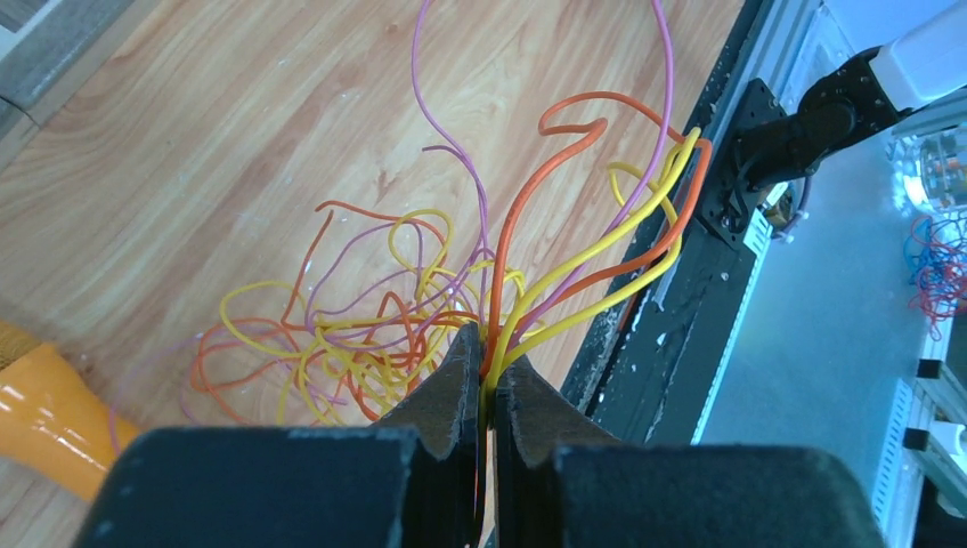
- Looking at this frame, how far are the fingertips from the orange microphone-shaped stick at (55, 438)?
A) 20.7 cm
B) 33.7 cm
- A) 20.7 cm
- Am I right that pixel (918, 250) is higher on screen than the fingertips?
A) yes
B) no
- A) yes
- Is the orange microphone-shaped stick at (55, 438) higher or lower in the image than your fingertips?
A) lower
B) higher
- A) lower
